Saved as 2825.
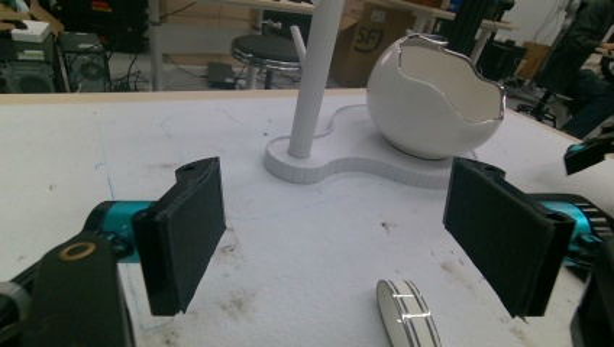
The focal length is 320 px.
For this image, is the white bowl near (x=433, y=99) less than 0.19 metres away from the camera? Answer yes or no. No.
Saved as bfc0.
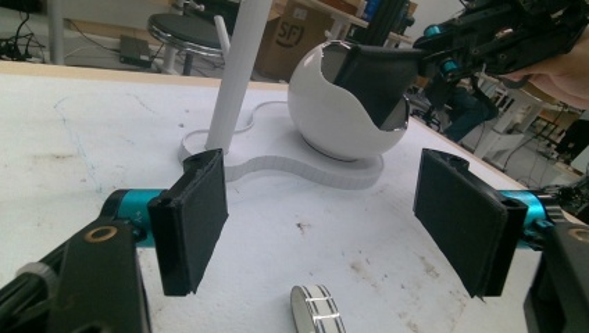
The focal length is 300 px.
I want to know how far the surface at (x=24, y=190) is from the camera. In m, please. 0.174 metres.
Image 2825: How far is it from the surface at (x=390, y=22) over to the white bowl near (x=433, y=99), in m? 2.475 metres.
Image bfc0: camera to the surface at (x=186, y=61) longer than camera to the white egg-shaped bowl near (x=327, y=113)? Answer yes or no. Yes.
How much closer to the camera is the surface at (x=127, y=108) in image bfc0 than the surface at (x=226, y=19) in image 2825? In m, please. 1.444 metres.
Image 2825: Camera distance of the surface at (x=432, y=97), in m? 0.263 metres.
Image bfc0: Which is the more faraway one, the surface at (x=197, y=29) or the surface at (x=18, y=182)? The surface at (x=197, y=29).
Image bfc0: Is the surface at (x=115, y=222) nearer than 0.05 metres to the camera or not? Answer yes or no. No.
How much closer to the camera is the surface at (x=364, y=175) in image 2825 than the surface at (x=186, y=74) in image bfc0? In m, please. 0.917 metres.
